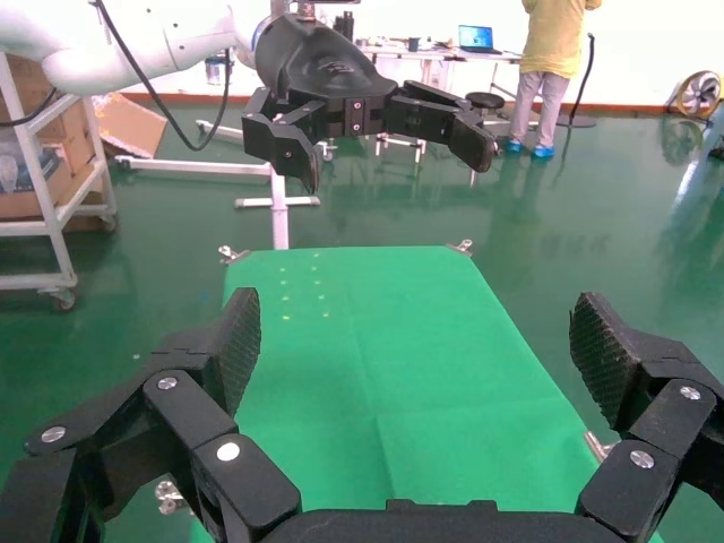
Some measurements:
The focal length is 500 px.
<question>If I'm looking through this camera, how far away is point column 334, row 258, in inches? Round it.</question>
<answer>Roughly 45 in from the viewpoint.</answer>
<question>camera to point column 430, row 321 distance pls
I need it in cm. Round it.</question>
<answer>The camera is 94 cm from point column 430, row 321.</answer>
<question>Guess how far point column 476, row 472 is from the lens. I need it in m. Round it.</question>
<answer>Approximately 0.66 m.</answer>
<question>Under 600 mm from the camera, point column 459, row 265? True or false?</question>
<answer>False.</answer>
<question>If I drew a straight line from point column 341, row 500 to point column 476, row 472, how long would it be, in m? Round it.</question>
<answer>0.19 m or so.</answer>
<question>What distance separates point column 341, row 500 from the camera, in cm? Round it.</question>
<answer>64 cm from the camera.</answer>
